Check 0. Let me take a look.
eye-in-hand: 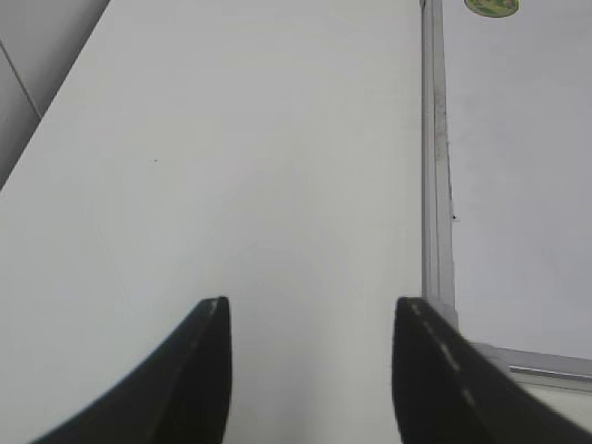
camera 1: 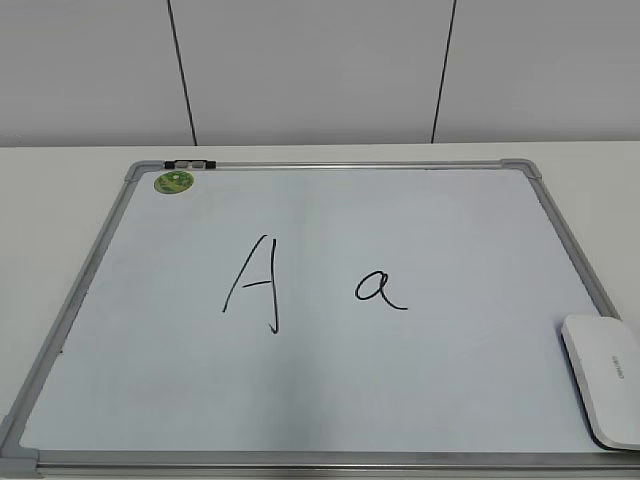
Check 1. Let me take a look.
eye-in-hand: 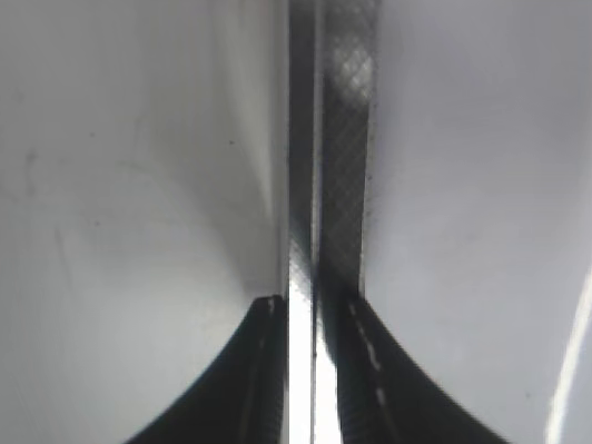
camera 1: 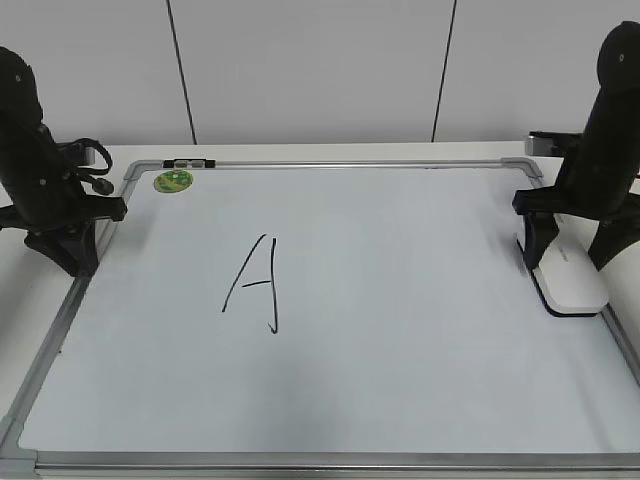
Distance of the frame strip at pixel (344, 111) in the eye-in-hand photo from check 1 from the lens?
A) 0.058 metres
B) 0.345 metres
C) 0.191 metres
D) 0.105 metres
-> D) 0.105 metres
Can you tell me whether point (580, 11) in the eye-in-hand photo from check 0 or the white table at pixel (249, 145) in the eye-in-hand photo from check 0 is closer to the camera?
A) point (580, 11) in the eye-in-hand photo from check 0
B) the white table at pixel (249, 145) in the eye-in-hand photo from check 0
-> B) the white table at pixel (249, 145) in the eye-in-hand photo from check 0
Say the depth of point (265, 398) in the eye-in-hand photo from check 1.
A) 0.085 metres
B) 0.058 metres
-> A) 0.085 metres
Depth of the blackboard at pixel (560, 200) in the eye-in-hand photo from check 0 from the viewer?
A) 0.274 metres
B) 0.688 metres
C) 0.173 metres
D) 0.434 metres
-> D) 0.434 metres
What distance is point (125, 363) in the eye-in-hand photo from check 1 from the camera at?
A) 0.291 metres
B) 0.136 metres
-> B) 0.136 metres
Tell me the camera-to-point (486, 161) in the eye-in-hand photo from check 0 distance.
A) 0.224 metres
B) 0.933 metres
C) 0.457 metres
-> C) 0.457 metres
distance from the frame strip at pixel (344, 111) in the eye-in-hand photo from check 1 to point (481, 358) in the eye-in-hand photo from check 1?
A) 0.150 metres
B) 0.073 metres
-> B) 0.073 metres
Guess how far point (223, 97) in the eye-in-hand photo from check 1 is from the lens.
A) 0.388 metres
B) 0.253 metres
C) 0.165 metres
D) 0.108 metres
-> D) 0.108 metres
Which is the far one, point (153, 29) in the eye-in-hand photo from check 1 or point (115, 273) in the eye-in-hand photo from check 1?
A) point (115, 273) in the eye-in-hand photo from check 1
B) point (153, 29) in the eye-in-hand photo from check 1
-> A) point (115, 273) in the eye-in-hand photo from check 1
